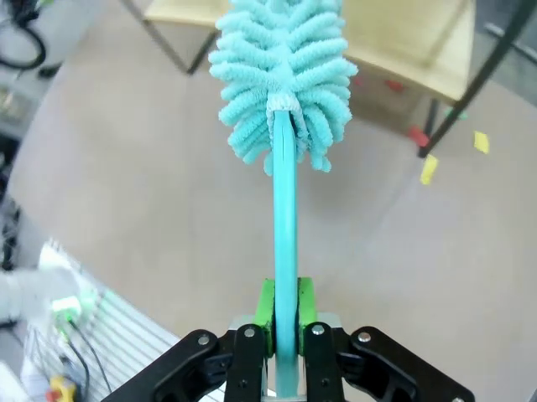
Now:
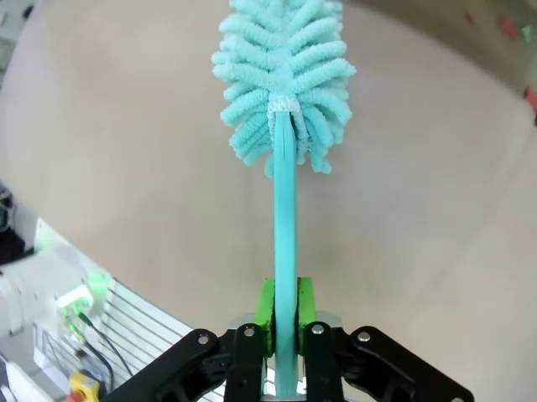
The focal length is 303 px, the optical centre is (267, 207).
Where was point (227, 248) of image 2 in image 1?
[175, 257]
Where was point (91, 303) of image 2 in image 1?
[79, 313]
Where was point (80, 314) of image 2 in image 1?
[70, 320]
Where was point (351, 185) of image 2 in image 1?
[259, 214]
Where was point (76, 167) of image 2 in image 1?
[81, 197]
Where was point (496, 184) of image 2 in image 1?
[377, 210]
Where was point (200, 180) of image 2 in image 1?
[161, 210]
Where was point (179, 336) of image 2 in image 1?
[147, 345]
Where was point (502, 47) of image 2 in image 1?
[389, 103]
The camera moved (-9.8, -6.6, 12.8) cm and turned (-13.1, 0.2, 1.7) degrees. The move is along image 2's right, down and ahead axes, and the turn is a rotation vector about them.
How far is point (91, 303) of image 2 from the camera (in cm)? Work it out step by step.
In image 1: (79, 313)
Lens distortion: too large to triangulate
Depth by eye ≈ 51.4 cm
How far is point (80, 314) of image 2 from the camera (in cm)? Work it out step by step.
In image 1: (70, 320)
Lens distortion: too large to triangulate
Depth by eye ≈ 49.1 cm
